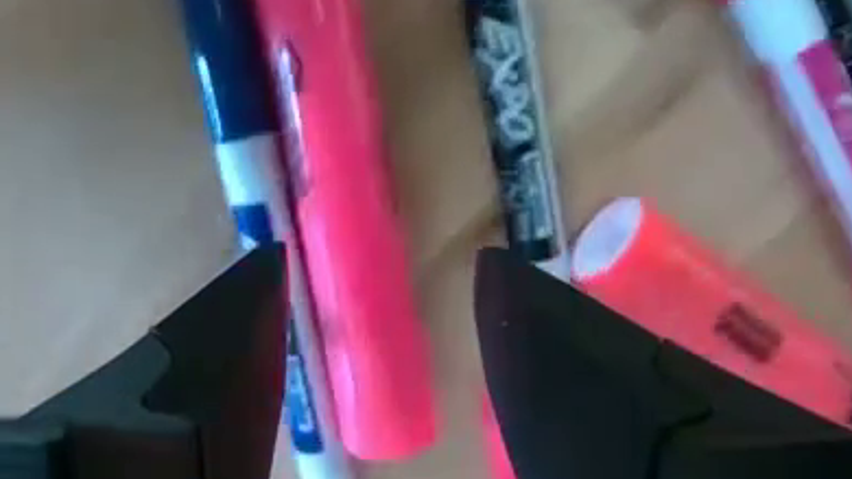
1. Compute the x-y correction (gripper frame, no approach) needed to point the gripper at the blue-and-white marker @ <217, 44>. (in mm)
29 mm left, 33 mm up.
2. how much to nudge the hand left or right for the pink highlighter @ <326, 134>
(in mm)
11 mm left.
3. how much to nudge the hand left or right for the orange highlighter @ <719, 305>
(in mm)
55 mm right.
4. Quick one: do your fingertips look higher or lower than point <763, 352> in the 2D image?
Higher.
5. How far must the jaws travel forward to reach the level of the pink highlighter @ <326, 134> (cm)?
1.4 cm.
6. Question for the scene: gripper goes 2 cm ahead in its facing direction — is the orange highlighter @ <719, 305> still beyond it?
Nope.
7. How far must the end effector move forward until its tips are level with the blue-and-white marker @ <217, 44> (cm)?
2.1 cm.
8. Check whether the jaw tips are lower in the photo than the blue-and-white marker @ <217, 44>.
Yep.
